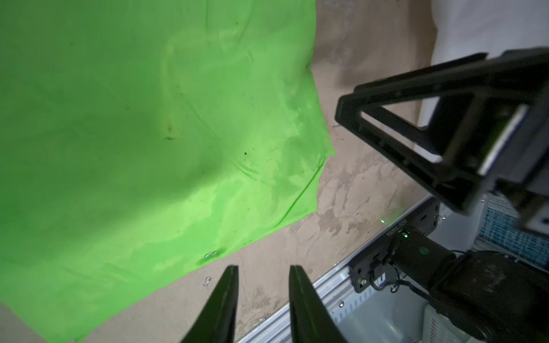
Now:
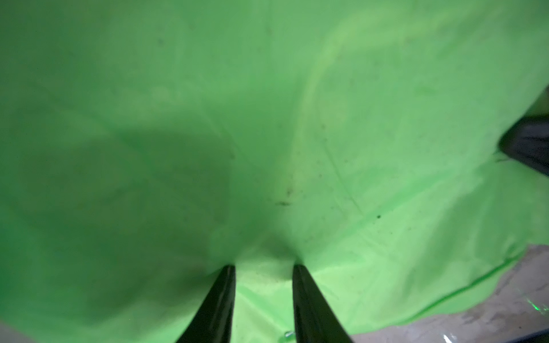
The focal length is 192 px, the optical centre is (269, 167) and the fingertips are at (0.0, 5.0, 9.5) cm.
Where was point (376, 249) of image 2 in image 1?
[252, 177]
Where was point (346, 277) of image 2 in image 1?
[238, 200]
